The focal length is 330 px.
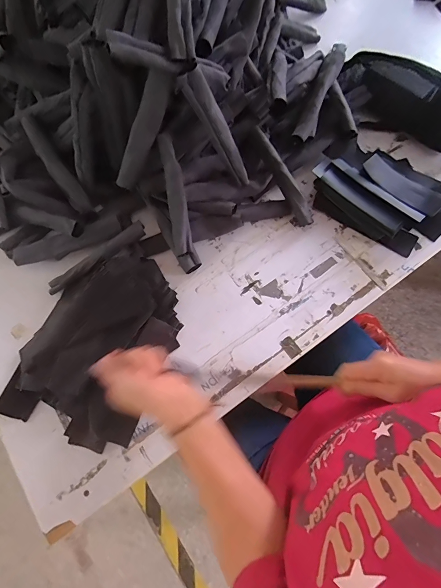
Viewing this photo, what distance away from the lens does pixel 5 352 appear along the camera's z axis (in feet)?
1.72

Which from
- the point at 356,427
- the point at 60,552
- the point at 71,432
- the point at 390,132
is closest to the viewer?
the point at 356,427

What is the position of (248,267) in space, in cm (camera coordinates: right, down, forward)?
(4.8, -4.5, 56.9)

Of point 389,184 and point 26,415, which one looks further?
point 389,184

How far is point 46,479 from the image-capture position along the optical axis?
18.18 inches

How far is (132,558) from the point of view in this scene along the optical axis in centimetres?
107.8

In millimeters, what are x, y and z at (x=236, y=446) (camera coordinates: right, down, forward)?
(19, 184, 396)

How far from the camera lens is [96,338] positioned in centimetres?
49.5

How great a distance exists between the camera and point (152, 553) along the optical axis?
3.550ft

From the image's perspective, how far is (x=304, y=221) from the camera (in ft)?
1.91

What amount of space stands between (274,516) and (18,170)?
0.63 metres

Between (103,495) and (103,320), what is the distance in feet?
0.82

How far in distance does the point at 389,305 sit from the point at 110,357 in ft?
3.96

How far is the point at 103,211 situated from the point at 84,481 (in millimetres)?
447

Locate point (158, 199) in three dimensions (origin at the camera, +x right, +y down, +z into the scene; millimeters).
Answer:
(-108, -165, 574)

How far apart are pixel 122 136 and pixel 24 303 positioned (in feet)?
1.07

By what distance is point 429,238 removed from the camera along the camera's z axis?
59.1 cm

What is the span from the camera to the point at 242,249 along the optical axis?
22.87 inches

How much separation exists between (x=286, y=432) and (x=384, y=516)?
256 mm

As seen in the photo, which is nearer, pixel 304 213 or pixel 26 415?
pixel 26 415

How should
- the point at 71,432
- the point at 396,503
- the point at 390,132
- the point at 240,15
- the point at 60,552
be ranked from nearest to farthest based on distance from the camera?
the point at 396,503, the point at 71,432, the point at 240,15, the point at 390,132, the point at 60,552

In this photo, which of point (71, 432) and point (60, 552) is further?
point (60, 552)

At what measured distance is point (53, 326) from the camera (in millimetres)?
502
